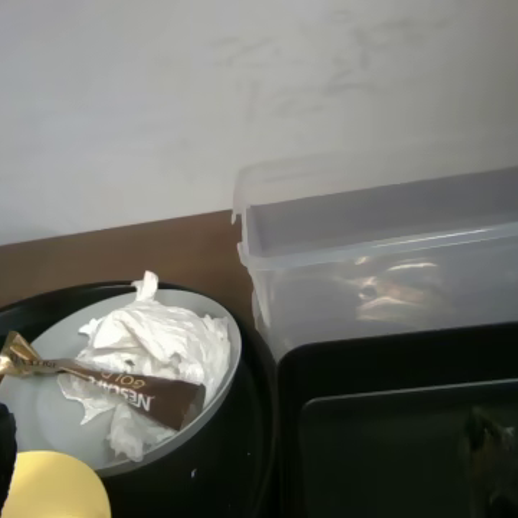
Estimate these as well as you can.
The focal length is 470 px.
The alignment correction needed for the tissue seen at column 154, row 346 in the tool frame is 5.9 centimetres left and 12.5 centimetres down.
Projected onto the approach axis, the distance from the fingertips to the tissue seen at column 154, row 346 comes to 20.6 centimetres.
